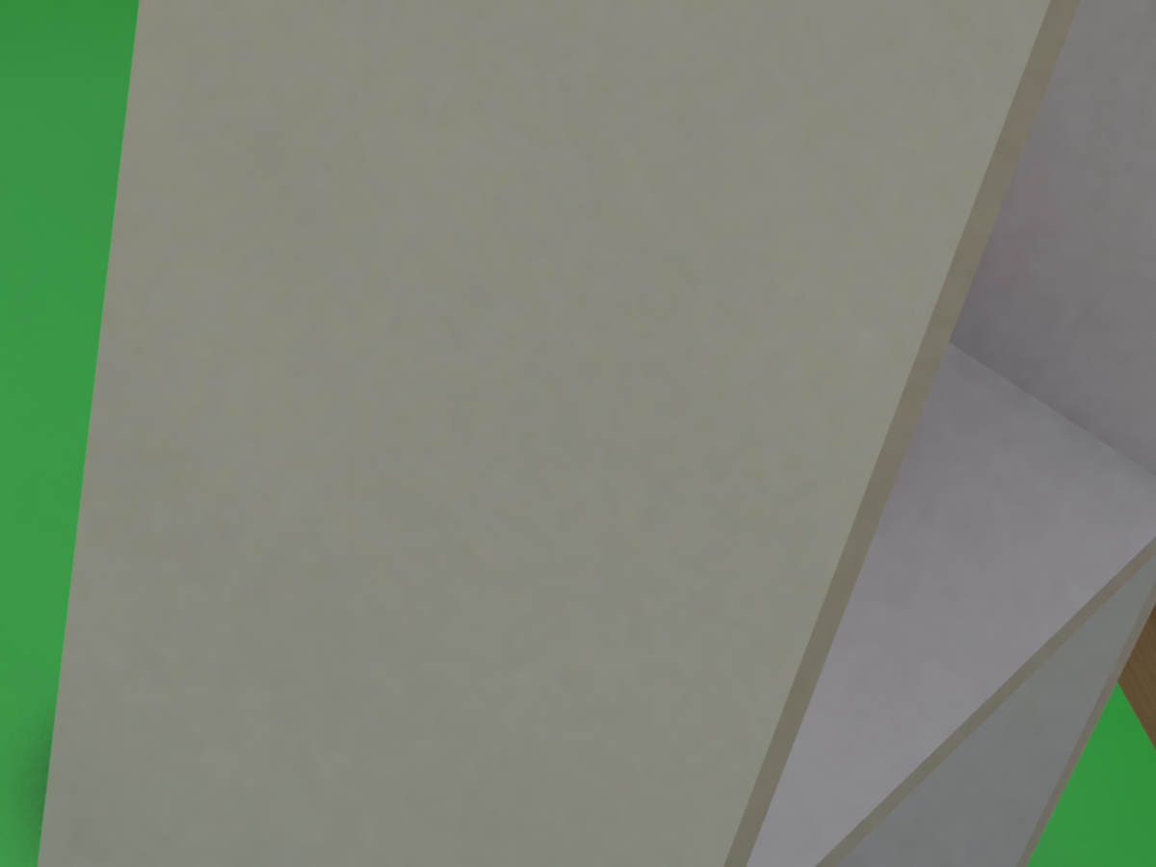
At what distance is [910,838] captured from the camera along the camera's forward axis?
0.843m

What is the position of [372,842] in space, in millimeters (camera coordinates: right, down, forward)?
(-44, 88, 613)

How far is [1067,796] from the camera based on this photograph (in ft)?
3.320

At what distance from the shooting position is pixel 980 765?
811mm

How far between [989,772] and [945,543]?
5.54 inches

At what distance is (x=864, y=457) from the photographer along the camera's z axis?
18.55 inches

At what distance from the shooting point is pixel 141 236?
1.861ft

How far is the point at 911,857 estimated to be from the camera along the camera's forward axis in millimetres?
847

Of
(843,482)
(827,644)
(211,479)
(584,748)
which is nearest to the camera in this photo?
(843,482)

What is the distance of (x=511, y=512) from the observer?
534 mm

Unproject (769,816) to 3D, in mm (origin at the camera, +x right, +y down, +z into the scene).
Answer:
(41, 83, 616)

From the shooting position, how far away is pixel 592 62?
0.469 meters

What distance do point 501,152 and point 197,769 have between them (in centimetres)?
20.8

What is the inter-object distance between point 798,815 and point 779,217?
198 mm

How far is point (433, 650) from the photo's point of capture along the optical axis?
56.8cm

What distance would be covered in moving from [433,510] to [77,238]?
0.606 meters

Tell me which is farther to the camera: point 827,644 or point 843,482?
point 827,644

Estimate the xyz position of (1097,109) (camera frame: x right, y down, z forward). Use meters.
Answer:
(0.125, -0.078, 0.686)

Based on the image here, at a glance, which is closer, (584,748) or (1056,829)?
(584,748)

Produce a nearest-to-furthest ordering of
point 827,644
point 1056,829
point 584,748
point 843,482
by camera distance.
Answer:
point 843,482, point 827,644, point 584,748, point 1056,829

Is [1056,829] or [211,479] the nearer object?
[211,479]

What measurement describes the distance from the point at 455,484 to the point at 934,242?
0.132 metres
